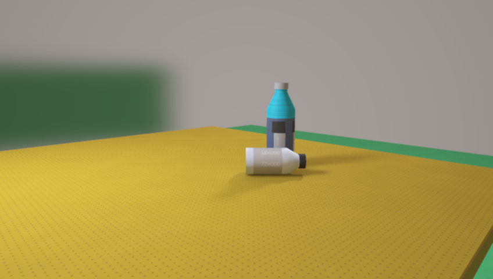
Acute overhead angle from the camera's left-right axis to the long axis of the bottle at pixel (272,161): 0°
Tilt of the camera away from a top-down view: 80°
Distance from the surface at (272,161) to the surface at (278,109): 118 mm
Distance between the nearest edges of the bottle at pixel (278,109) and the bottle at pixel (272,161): 9 mm
